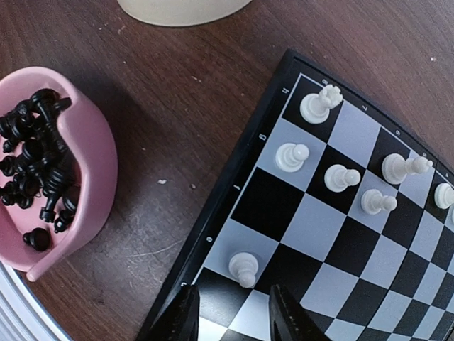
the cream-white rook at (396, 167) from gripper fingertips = 12.0 cm.
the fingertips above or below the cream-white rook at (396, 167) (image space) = Below.
